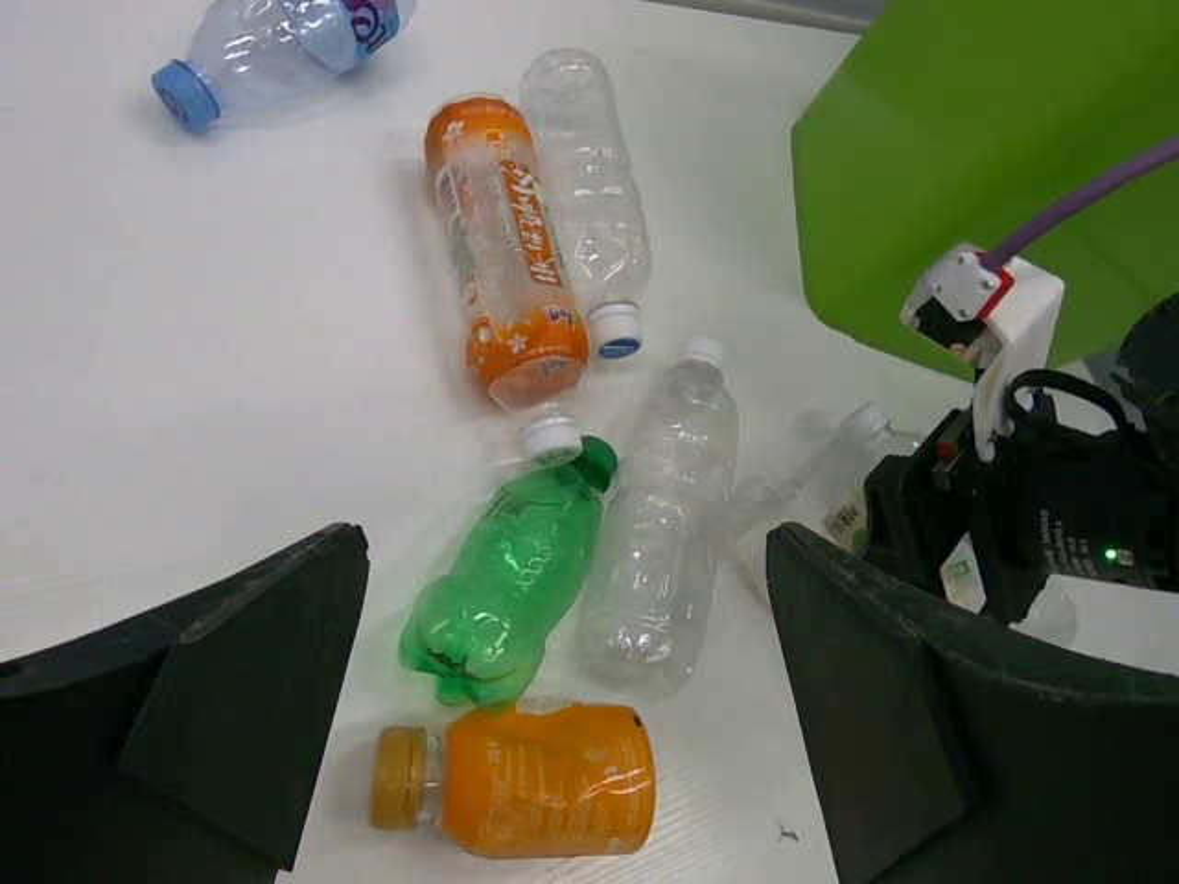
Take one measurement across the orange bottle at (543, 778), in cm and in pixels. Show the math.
Real span ≈ 11.6 cm
Endpoints: (374, 778), (654, 778)
Span in the image = 654 - 374 = 280 px
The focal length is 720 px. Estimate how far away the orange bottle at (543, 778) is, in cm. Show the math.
Depth = focal length · real span / span in the image = 720 · 11.6 / 280 = 29.8 cm
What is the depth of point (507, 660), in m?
0.297
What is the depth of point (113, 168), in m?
0.372
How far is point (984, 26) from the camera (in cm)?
43.6
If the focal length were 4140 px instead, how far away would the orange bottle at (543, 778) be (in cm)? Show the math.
Depth = focal length · real span / span in the image = 4140 · 11.6 / 280 = 171.5 cm
